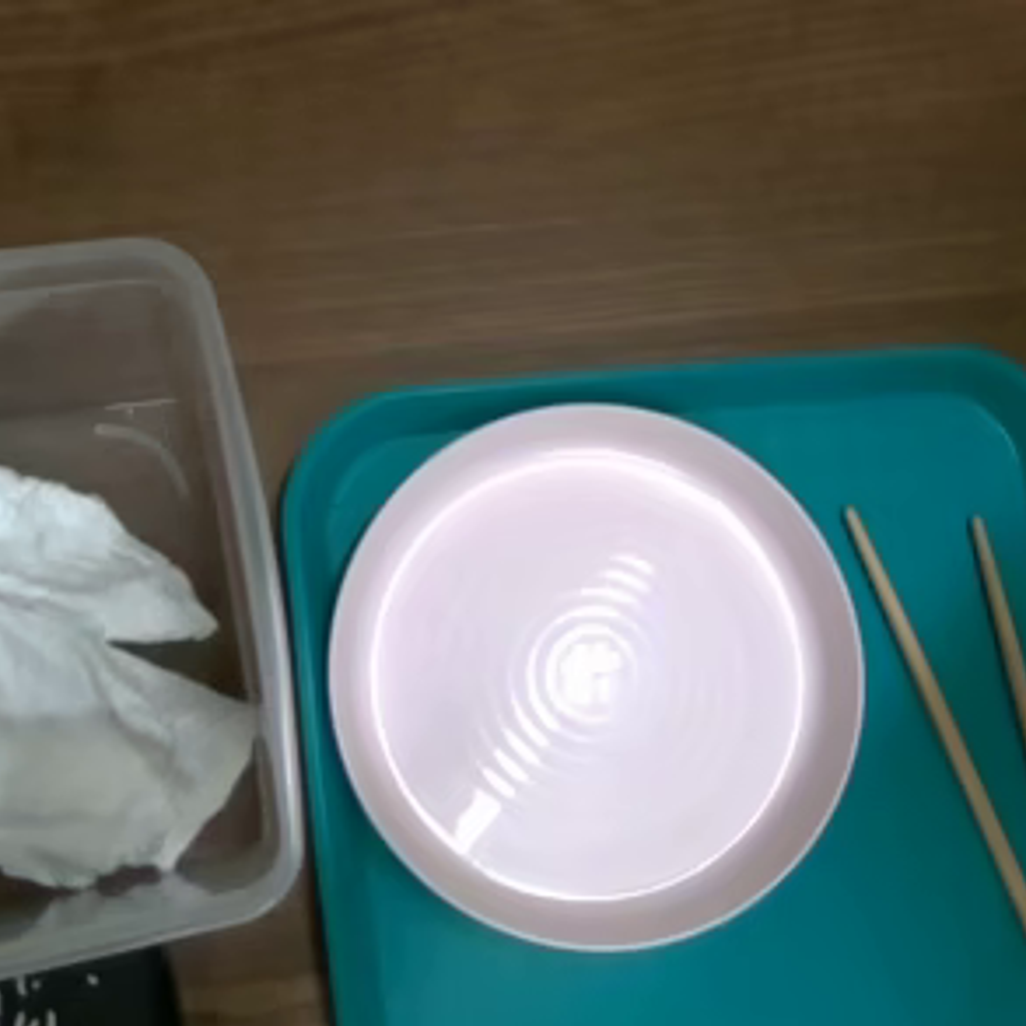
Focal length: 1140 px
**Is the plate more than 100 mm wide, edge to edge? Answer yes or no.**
Yes

